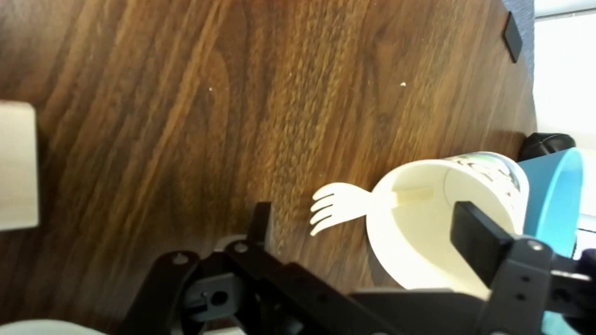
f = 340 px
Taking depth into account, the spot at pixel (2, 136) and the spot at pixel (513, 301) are 128 mm apart.
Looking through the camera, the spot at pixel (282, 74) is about 173 mm away.
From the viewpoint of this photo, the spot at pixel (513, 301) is 82 mm away.
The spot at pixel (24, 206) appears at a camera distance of 85 mm.
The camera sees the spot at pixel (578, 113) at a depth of 1361 mm.
